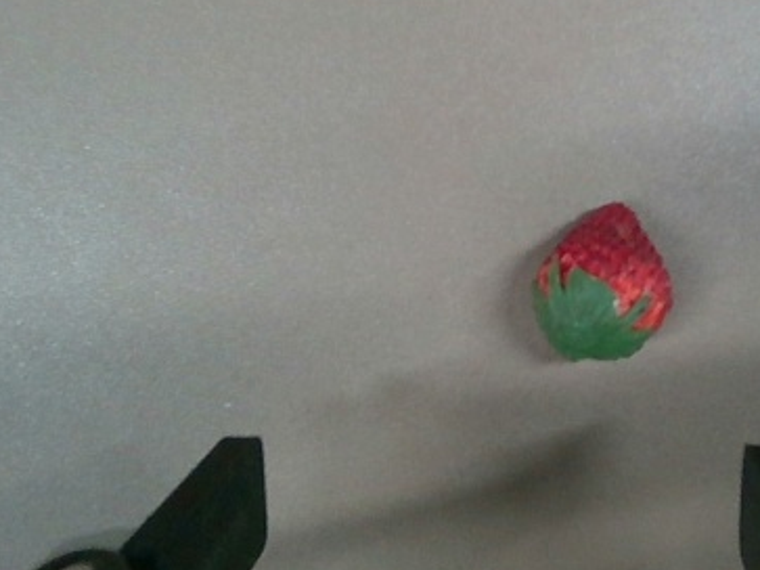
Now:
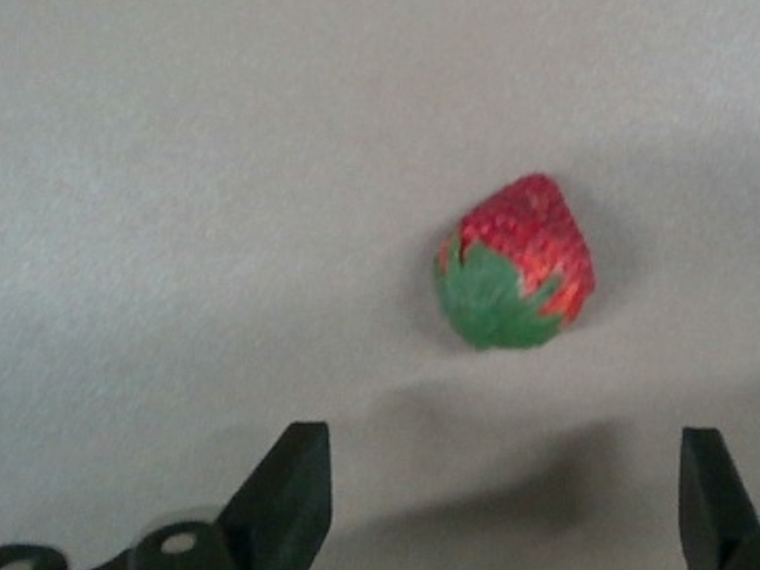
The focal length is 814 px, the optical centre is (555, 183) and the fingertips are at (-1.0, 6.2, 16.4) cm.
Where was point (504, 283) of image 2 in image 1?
[603, 304]
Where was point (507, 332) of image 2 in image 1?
[604, 346]
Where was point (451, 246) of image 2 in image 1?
[550, 271]
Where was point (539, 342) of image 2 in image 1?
[628, 354]
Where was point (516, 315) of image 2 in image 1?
[612, 332]
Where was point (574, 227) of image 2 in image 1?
[654, 250]
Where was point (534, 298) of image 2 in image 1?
[628, 316]
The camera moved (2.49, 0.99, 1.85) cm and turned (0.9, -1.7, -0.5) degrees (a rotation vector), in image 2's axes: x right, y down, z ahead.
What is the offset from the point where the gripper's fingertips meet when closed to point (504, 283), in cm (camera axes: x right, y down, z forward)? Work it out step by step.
Same point in image 1: (603, 304)
Lens distortion: small
With the camera's turn undone = (603, 304) rotated by (-0.9, 1.7, 0.5) degrees = (626, 318)
Shift in x = 626 - 504 = 122 px
Pixels from centre = 626 - 555 = 71 px
Depth = (focal length * move right - pixels from centre * move ahead) / shift = (814 * 2.49 - 71 * 1.85) / 122 = (2026.86 - 131.35) / 122 = 1895.51 / 122 = 15.5 cm
Right of the camera = (x - centre x) * depth / focal length = (504 - 555) * 15.5 / 814 = -1.0 cm
Down from the camera = (y - centre y) * depth / focal length = (283 - 183) * 15.5 / 814 = 1.9 cm
From the fingertips = (right, down, depth) - fingertips = (-1.0, 1.9, 15.5) - (-1.0, 6.2, 16.4) = (0.0, -4.3, -0.9) cm
Is that point where the fingertips would close? no
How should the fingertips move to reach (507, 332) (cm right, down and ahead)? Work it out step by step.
Same point in image 1: (604, 346)
Lens distortion: small
With the camera's turn undone = (604, 346) rotated by (-0.9, 1.7, 0.5) degrees = (627, 360)
Shift in x = 627 - 507 = 120 px
Pixels from centre = 627 - 555 = 72 px
Depth = (focal length * move right - pixels from centre * move ahead) / shift = (814 * 2.49 - 72 * 1.85) / 120 = (2026.86 - 133.2) / 120 = 1893.66 / 120 = 15.8 cm
Right of the camera = (x - centre x) * depth / focal length = (507 - 555) * 15.8 / 814 = -0.9 cm
Down from the camera = (y - centre y) * depth / focal length = (332 - 183) * 15.8 / 814 = 2.9 cm
From the fingertips = (right, down, depth) - fingertips = (-0.9, 2.9, 15.8) - (-1.0, 6.2, 16.4) = (0.1, -3.3, -0.6) cm
Is that point where the fingertips would close? no
